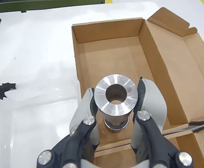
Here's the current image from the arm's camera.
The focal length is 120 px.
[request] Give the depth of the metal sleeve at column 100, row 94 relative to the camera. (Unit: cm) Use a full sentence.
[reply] In this image, the depth of the metal sleeve at column 100, row 94 is roughly 11.1 cm.
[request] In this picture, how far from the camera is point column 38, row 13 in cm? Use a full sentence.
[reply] Seen from the camera, point column 38, row 13 lies at a depth of 47.3 cm.
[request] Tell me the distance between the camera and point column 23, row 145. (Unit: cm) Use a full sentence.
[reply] The range from the camera to point column 23, row 145 is 29.5 cm.
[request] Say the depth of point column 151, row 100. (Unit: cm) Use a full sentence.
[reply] Measured from the camera, point column 151, row 100 is 9.6 cm away.
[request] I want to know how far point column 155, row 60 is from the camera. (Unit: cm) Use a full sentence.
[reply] Looking through the camera, point column 155, row 60 is about 32.3 cm away.
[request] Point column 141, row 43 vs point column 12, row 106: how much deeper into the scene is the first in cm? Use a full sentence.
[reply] The offset in depth of point column 141, row 43 relative to point column 12, row 106 is 6.5 cm.
